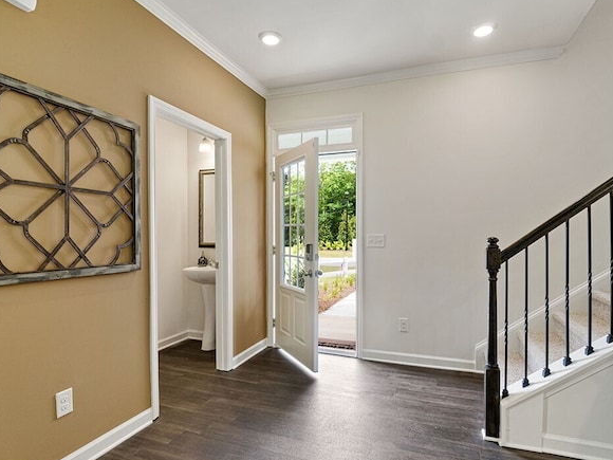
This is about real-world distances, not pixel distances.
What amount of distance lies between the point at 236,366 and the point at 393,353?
1.46 metres

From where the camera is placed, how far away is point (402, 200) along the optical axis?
10.7 feet

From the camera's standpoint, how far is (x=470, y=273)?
3059 mm

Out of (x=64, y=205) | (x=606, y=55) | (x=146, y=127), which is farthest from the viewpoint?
(x=606, y=55)

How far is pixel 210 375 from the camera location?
9.84ft

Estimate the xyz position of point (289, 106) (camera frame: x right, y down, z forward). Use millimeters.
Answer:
(-177, -1280, 3715)

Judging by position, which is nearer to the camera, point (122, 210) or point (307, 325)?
point (122, 210)

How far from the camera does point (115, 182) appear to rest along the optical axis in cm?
209

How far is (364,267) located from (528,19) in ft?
7.47

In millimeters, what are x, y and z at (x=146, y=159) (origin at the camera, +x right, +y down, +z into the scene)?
(-1027, -453, 2317)

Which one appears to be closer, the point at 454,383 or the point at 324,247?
the point at 454,383

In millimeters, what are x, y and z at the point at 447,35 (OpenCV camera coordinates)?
(1069, -1467, 2684)

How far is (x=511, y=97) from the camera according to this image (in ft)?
9.76

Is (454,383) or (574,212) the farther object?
(454,383)

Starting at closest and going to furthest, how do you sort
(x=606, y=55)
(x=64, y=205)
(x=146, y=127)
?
(x=64, y=205) → (x=146, y=127) → (x=606, y=55)

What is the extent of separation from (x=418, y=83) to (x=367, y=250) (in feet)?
5.24

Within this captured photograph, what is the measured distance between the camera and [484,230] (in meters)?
3.03

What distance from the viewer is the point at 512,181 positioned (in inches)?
117

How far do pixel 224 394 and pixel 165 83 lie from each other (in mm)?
2275

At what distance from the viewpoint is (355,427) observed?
7.14 feet

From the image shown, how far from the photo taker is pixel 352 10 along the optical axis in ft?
7.86

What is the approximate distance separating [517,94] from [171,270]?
12.3 ft

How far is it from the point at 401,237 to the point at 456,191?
624 mm
